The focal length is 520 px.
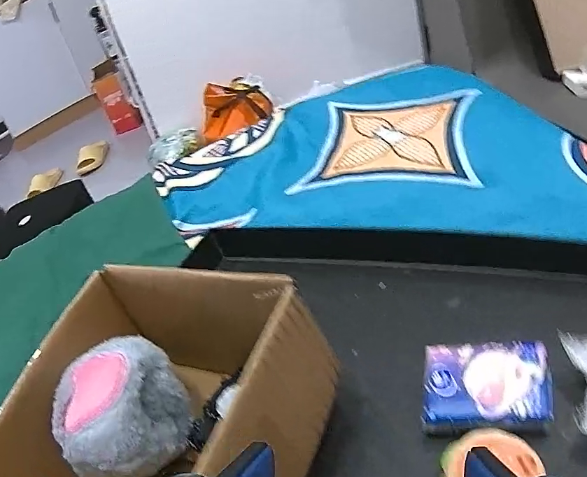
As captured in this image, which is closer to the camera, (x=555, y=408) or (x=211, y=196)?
(x=555, y=408)

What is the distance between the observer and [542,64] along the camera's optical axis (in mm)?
654

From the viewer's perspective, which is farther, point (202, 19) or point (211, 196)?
point (202, 19)

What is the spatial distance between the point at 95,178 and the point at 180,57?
2.018 feet

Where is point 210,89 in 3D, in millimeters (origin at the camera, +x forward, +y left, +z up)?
(1407, 237, 419)

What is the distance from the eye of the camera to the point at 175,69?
1.49 meters

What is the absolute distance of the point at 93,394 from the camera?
262 mm

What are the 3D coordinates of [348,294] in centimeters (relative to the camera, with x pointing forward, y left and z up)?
(38.2, -4.0, -4.1)

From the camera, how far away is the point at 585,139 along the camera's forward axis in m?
0.50

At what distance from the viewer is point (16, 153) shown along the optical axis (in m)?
2.51

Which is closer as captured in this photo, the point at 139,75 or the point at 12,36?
the point at 139,75

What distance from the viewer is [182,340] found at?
0.33 metres

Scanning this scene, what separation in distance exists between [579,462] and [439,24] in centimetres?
156.4

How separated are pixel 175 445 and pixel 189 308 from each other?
0.08 metres

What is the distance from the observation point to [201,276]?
0.929 ft

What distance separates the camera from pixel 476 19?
2.174 feet

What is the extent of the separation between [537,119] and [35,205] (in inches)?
48.15

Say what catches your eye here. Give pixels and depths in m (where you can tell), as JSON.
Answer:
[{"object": "open cardboard box", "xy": [284, 400], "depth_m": 0.244}, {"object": "black tray", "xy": [494, 288], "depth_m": 0.338}, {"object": "burger-shaped plush", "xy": [508, 449]}, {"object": "blue packet", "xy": [487, 389], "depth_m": 0.260}, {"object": "blue patterned blanket", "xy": [424, 162], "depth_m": 0.492}]
